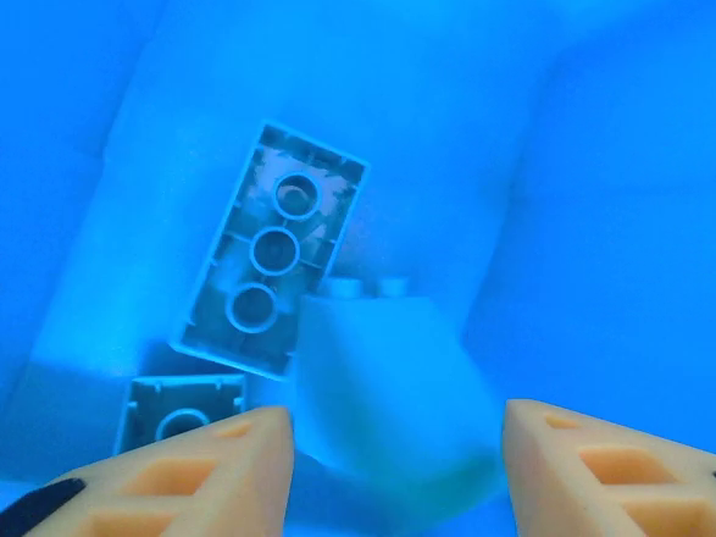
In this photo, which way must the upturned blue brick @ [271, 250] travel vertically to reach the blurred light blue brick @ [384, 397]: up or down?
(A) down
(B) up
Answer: A
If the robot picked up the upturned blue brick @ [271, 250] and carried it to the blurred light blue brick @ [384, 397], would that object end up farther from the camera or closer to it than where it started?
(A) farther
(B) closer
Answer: B
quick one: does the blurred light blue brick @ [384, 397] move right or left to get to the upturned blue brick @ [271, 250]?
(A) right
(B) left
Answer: B
